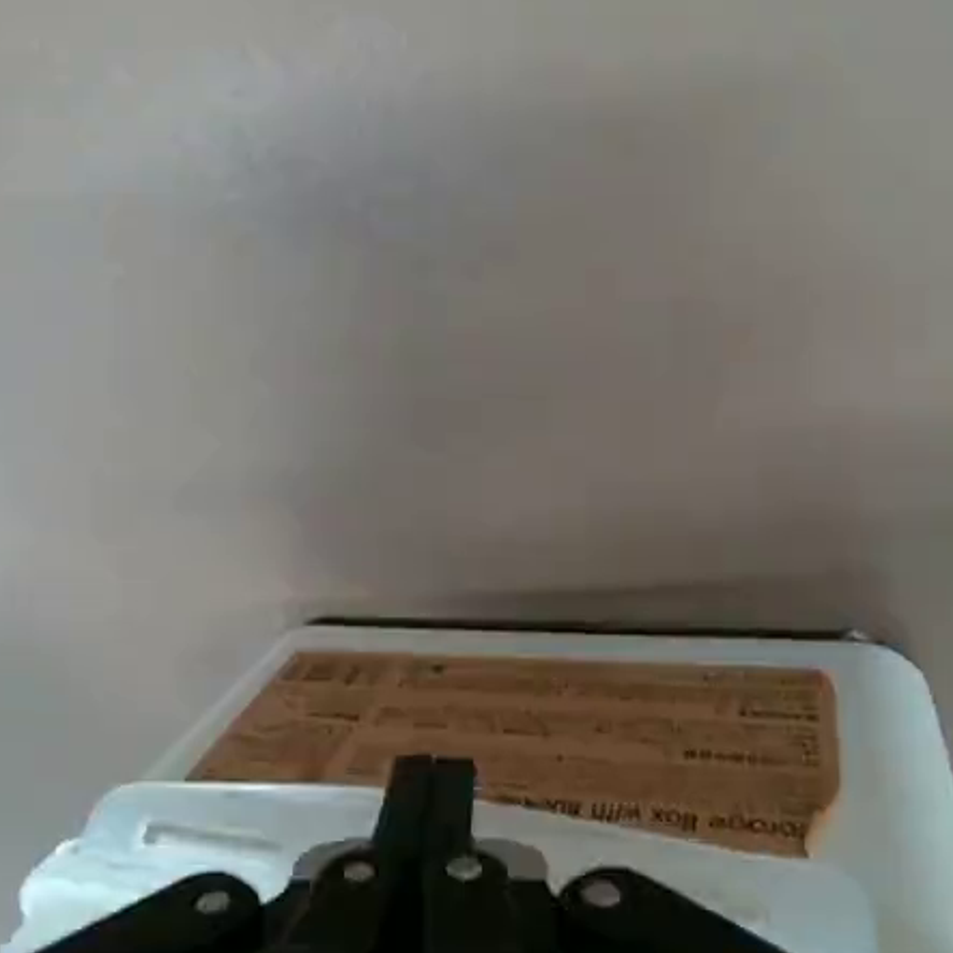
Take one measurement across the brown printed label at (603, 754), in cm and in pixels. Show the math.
Physical span ≈ 15.0 cm
Edge pixels: (219, 738), (838, 764)
Span in the image = √((838 − 219)² + (764 − 738)²) = 620 px
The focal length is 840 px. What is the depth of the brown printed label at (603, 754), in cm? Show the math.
Depth = focal length × physical span ÷ span in the image = 840 × 15.0 ÷ 620 = 20.3 cm
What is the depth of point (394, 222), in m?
0.208
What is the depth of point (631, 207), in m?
0.189
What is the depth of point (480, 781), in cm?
18.8
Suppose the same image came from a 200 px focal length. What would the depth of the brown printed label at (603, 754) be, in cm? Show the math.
Depth = focal length × physical span ÷ span in the image = 200 × 15.0 ÷ 620 = 4.8 cm
